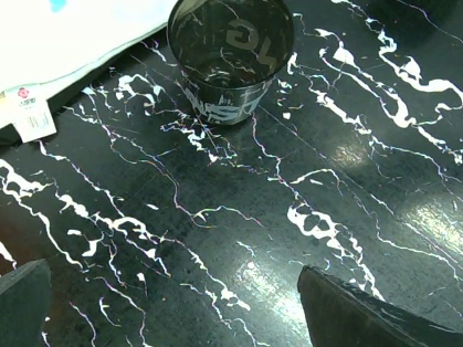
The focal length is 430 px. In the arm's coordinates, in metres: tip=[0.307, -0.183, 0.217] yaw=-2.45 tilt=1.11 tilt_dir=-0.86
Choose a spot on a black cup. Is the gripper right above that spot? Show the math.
Black cup: pixel (231, 45)
Going straight down, the gripper lands at: (186, 306)
Error right in the picture: about 0.037 m
Error up in the picture: about 0.225 m
Picture right, in the arm's axes = (cos(yaw), sin(yaw)) = (cos(-2.45), sin(-2.45)) = (-0.770, -0.638)
Picture up, in the arm's axes = (-sin(yaw), cos(yaw)) = (0.638, -0.770)
Move = error right * picture right + error up * picture up = 0.037 * (-0.770, -0.638) + 0.225 * (0.638, -0.770) = (0.115, -0.197) m
New position = tip + move = (0.307, -0.183) + (0.115, -0.197) = (0.422, -0.380) m
Length of the move = sqrt(0.115^2 + (-0.197)^2) = 0.228 m
Lined up (within 0.02 m)? 0.228 >= 0.02, so no
